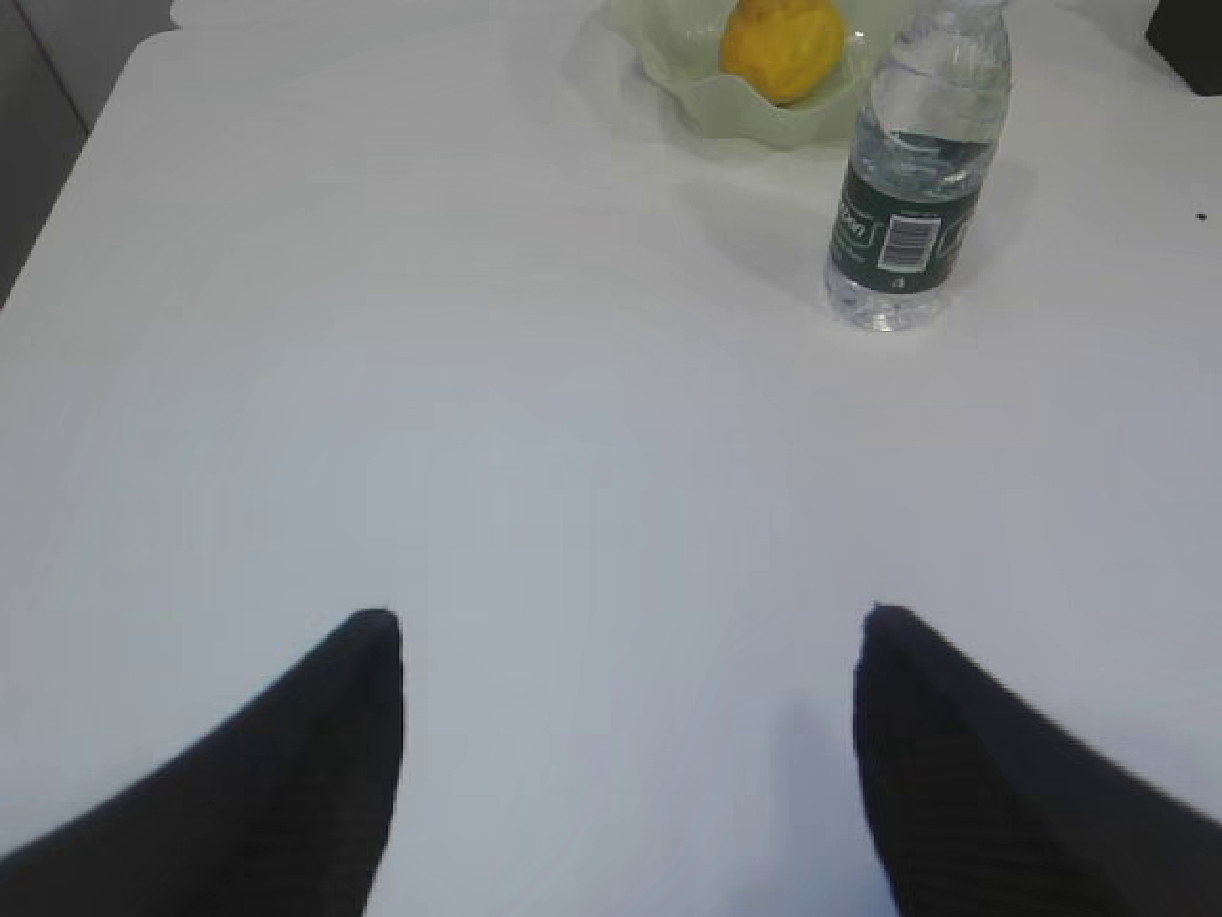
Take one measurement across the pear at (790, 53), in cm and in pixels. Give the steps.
Physical size ≈ 7.2 cm
Opposite edges: (720, 53), (842, 53)
Size in pixels = 842 - 720 = 122 px
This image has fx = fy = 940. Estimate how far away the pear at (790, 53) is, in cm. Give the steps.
Depth = focal length * physical size / size in pixels = 940 * 7.2 / 122 = 55.5 cm
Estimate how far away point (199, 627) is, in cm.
36.9
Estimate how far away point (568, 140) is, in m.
0.558
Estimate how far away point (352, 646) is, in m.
0.105
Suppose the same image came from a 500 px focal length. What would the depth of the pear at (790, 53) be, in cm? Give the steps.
Depth = focal length * physical size / size in pixels = 500 * 7.2 / 122 = 29.5 cm
